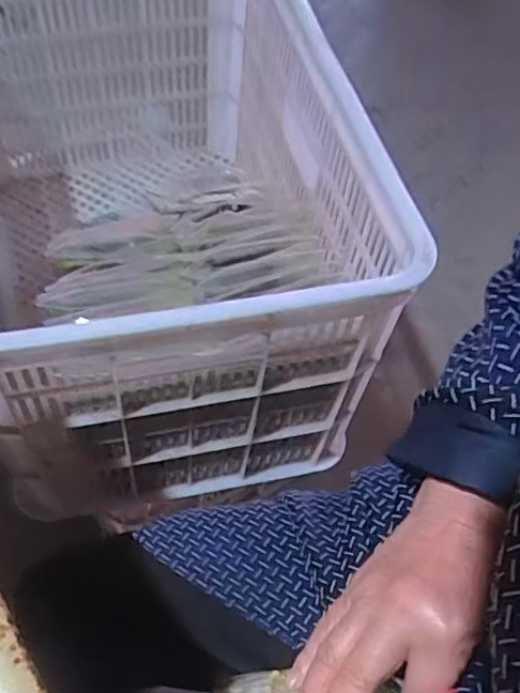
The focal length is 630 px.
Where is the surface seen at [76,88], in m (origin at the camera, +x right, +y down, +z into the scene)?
(-0.261, -0.336, 0.971)

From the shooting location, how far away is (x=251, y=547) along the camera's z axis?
45.7cm

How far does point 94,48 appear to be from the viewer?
94.5 cm

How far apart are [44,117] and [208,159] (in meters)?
0.252

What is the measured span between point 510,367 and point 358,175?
1.093 ft

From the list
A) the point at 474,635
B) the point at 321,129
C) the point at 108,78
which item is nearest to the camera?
the point at 474,635

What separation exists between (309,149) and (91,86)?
1.283 feet

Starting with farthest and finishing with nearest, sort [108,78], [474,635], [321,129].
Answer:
[108,78] → [321,129] → [474,635]

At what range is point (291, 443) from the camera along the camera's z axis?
0.695 meters

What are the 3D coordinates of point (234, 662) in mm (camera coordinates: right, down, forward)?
(-19, 248, 444)

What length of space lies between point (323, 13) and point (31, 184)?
1410 mm

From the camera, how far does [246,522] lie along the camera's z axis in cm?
47.8

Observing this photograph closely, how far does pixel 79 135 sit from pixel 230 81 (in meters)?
0.232

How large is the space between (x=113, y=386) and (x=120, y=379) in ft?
0.050

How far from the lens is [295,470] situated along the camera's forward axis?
76.3 cm

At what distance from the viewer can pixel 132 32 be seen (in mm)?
941

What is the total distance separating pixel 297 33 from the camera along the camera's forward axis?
0.762 m

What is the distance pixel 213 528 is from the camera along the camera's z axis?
47.7 centimetres

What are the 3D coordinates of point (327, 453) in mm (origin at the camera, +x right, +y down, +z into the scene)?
(82, 141, 770)

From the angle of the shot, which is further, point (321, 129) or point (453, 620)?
point (321, 129)

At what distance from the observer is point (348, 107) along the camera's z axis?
2.185 feet

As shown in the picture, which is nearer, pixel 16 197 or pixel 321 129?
pixel 321 129
